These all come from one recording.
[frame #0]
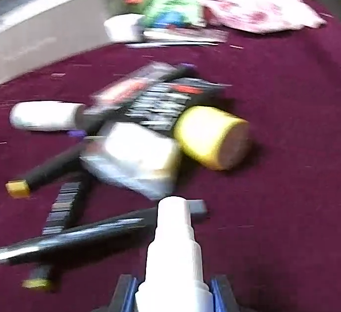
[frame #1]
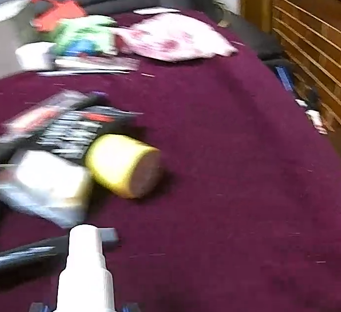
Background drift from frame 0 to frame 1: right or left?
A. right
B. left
B.
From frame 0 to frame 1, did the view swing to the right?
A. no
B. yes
B.
